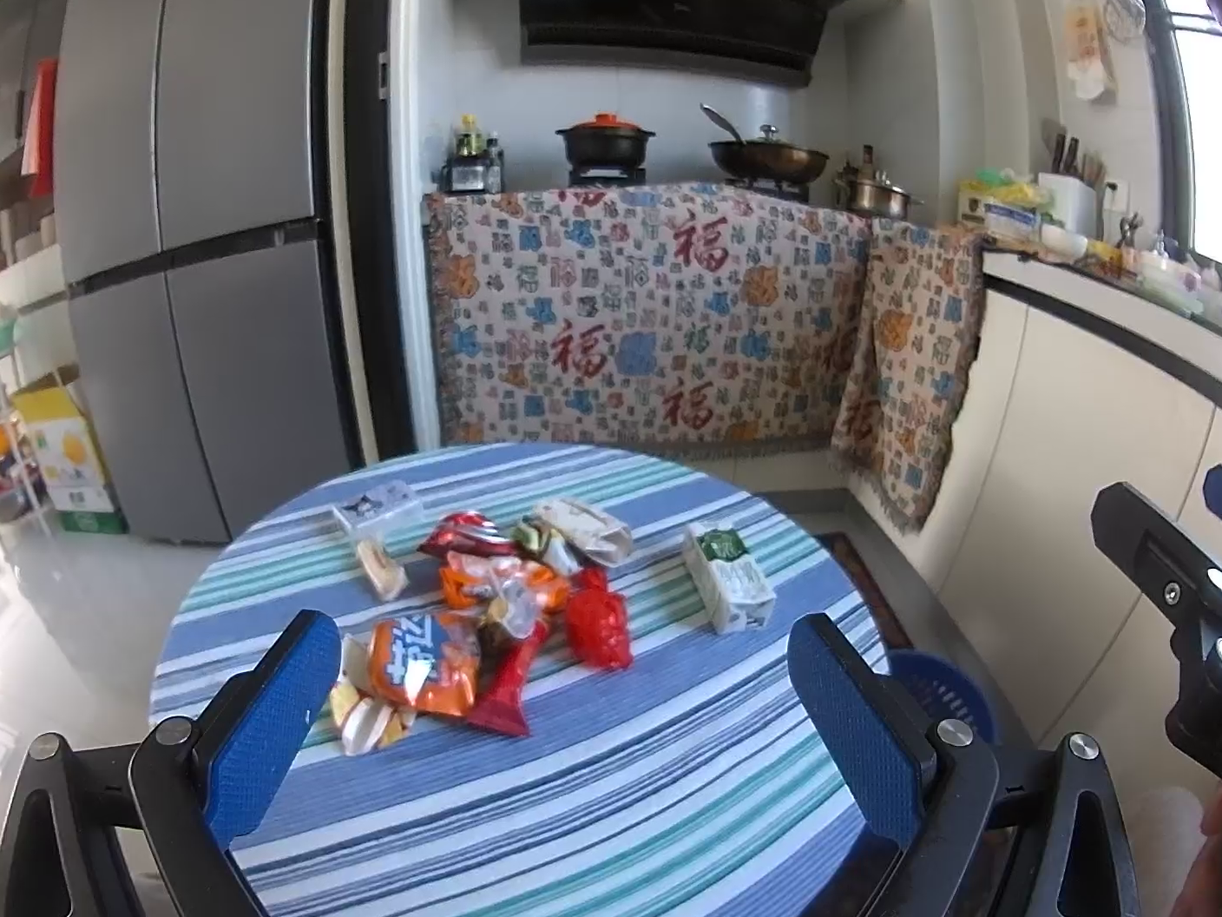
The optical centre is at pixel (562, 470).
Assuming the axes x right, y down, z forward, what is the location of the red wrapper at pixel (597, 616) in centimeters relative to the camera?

(2.8, 11.6, 37.0)

